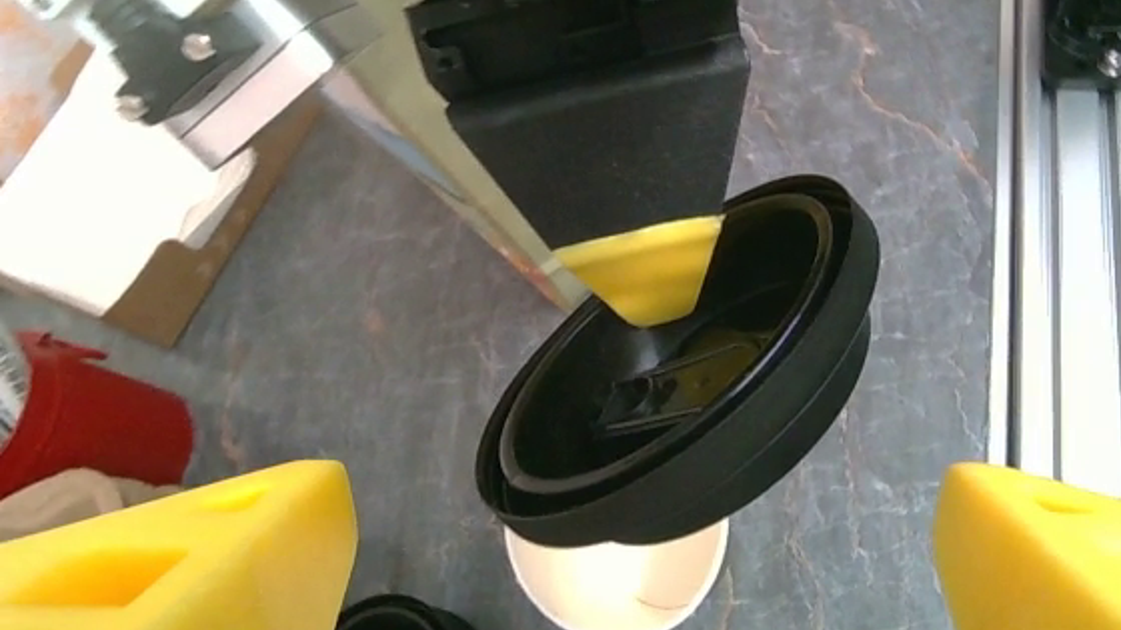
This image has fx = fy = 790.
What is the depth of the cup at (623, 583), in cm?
30.4
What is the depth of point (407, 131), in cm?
30.5
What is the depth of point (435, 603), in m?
0.41
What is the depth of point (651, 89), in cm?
14.6
